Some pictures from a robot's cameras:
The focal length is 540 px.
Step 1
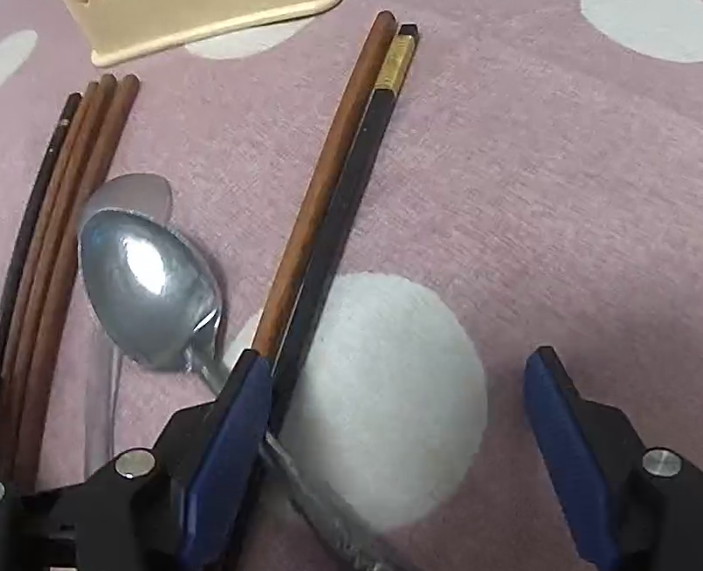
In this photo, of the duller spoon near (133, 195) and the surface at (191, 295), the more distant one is the duller spoon near (133, 195).
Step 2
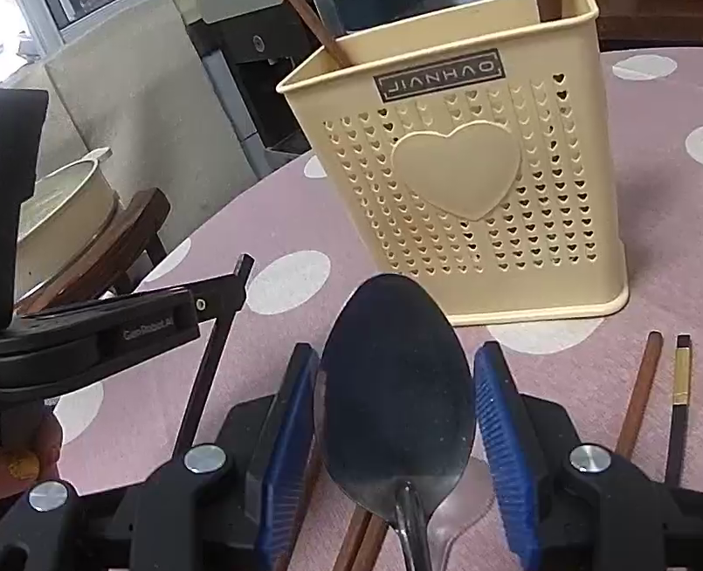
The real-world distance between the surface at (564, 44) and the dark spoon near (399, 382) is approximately 139 mm.
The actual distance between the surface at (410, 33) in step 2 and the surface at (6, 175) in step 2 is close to 202 mm.
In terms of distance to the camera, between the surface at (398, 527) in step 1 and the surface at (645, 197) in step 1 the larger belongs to the surface at (645, 197) in step 1.
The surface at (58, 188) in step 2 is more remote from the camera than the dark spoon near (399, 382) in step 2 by 620 mm.
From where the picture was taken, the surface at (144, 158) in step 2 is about 1005 mm away.
